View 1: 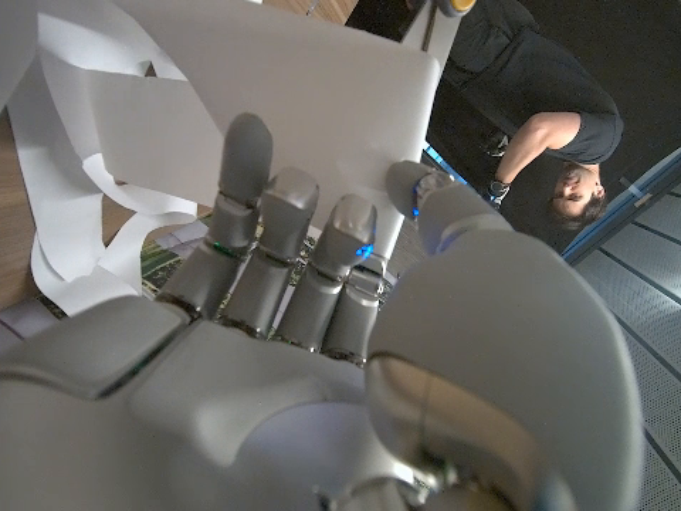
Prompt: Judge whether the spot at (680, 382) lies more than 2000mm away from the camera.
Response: No

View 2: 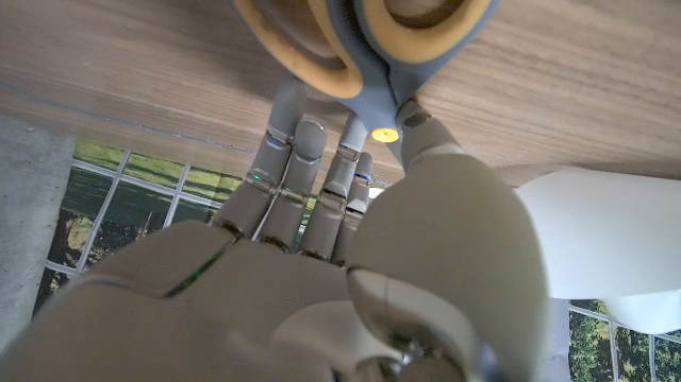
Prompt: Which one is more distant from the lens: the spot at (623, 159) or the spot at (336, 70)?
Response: The spot at (623, 159)

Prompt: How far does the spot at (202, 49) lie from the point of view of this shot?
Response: 129mm

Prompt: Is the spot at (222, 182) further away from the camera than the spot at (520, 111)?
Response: Yes

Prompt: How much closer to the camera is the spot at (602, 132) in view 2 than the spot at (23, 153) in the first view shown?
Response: 159mm

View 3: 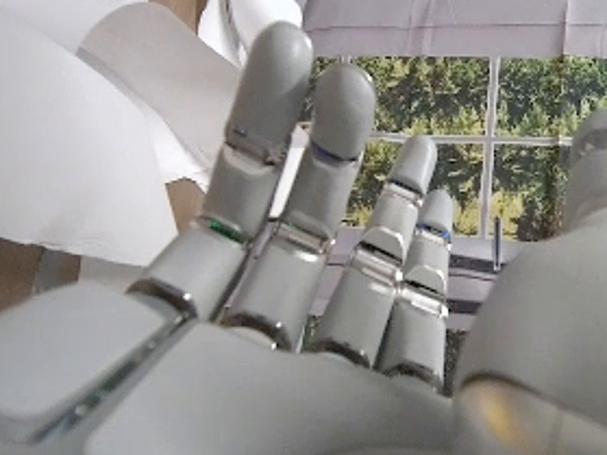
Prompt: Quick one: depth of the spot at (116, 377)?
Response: 70mm

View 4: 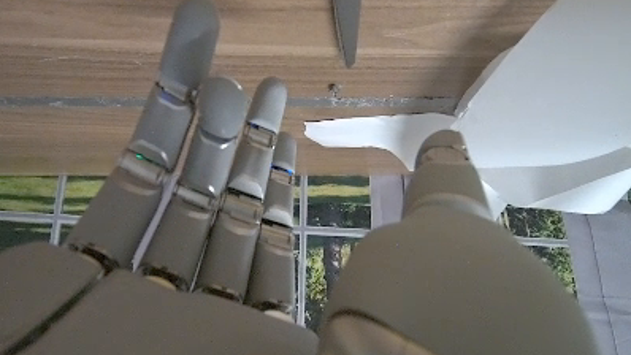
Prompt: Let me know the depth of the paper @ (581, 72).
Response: 214mm

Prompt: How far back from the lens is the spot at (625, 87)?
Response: 205mm

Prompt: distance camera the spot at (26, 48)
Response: 229mm

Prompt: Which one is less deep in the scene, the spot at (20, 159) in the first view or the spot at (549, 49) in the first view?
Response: The spot at (20, 159) in the first view

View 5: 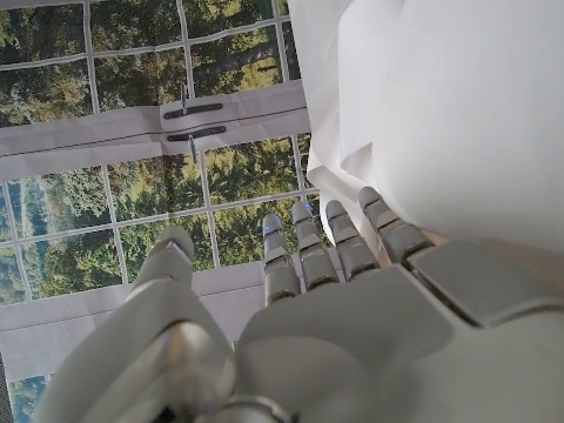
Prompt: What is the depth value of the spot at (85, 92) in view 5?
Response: 558mm

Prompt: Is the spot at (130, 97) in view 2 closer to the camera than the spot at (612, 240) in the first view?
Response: Yes

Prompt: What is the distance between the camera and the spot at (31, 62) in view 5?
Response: 561mm

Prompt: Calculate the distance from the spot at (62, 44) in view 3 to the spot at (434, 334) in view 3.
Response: 188mm

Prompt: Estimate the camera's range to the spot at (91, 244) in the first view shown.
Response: 449mm

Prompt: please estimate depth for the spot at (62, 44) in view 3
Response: 222mm

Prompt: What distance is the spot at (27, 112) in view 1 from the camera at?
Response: 266mm

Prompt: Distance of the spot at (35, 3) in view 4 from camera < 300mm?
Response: Yes

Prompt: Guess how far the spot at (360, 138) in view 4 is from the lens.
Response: 440mm

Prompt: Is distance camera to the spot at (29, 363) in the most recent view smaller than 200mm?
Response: No

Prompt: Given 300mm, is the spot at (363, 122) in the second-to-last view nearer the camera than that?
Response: No

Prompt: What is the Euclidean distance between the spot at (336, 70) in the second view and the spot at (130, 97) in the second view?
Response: 224mm

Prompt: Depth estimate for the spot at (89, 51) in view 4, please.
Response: 240mm

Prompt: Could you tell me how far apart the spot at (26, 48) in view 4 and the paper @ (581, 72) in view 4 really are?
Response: 344mm

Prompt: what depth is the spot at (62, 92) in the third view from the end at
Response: 224mm

